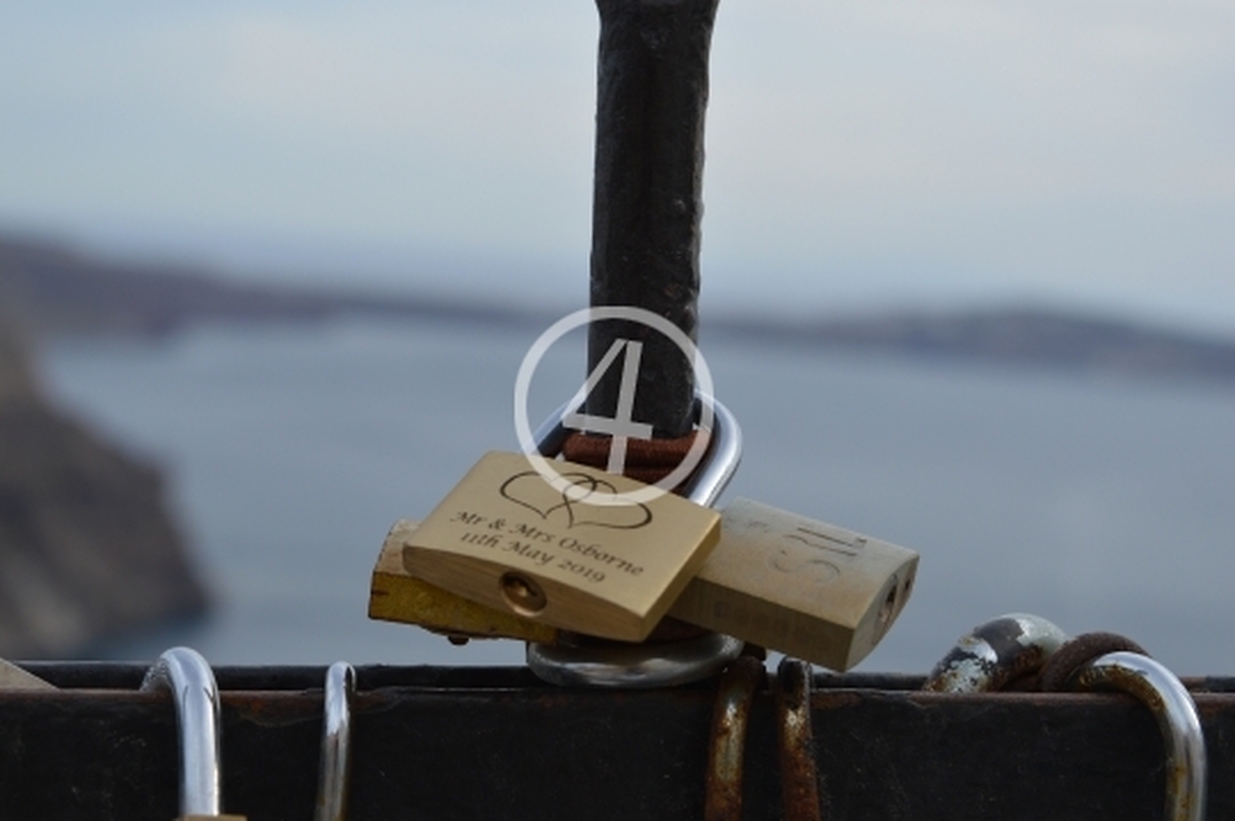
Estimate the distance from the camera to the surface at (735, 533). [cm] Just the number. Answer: 34.1
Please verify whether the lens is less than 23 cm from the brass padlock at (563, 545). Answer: No.
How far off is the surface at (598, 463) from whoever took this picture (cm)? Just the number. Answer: 34.6
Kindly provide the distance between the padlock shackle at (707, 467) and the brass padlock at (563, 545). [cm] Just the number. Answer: 3.7
